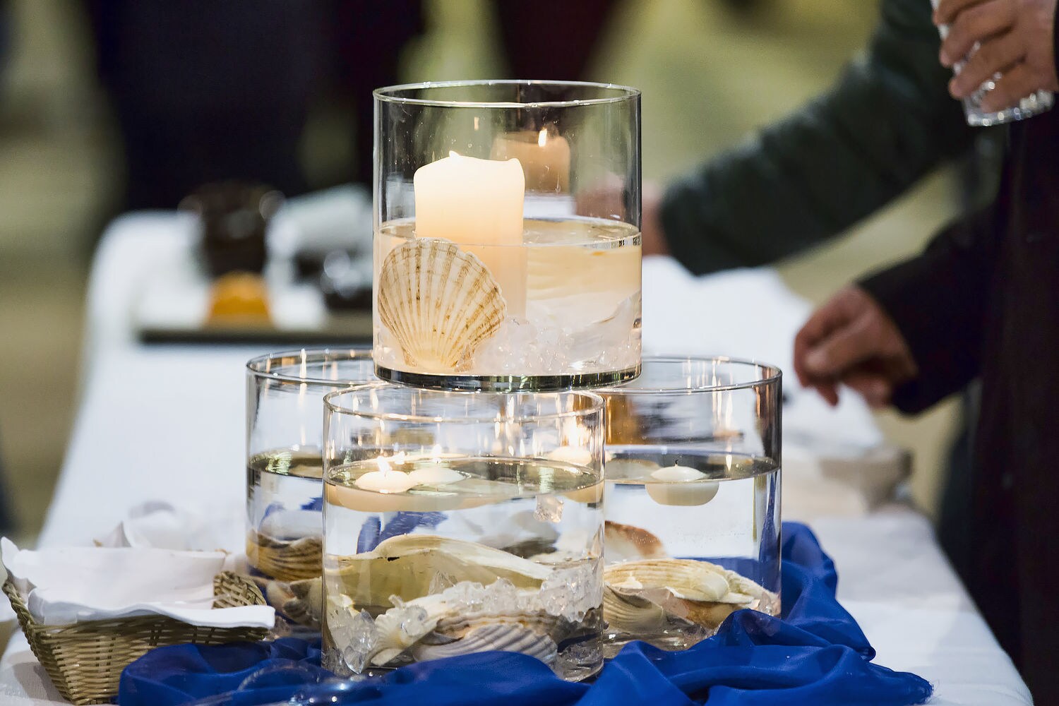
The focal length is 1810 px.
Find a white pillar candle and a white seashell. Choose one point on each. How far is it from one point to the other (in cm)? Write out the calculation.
White pillar candle: pixel (476, 216), depth ≈ 103.9 cm
White seashell: pixel (426, 563), depth ≈ 103.2 cm
Offset in the image plane ≈ 20.1 cm
Depth offset = 103.9 - 103.2 = 0.7 cm
Distance = √(offset in the image plane² + depth offset²) = √(20.1² + 0.7²) = 20.1 cm
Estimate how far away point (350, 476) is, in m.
1.060
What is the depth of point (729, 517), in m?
1.140
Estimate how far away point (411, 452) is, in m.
1.055
